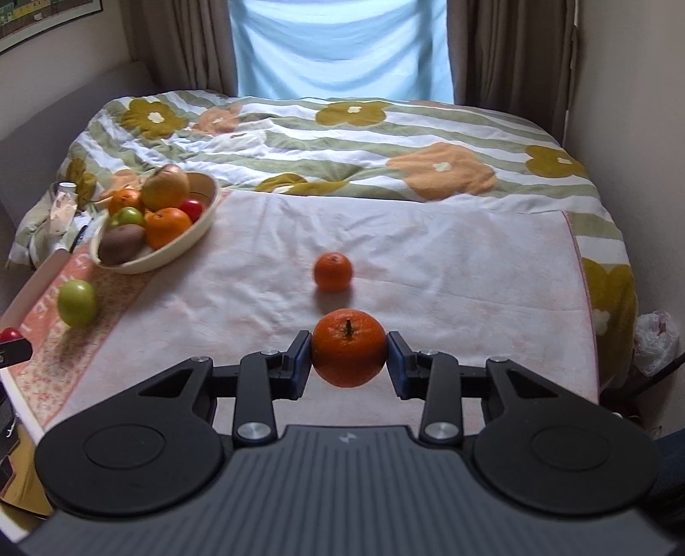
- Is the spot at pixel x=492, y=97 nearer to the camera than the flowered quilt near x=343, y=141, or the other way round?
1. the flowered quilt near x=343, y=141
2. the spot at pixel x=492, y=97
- 1
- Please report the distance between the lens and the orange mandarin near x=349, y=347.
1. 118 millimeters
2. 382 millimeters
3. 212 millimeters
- 1
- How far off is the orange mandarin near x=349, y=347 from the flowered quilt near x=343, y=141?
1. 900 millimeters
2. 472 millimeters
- 1
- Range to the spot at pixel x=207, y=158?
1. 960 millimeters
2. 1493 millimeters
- 1
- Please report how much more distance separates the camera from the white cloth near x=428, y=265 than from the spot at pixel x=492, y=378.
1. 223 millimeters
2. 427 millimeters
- 1
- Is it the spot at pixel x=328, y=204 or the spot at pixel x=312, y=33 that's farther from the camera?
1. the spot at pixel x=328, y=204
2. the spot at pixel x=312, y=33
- 2
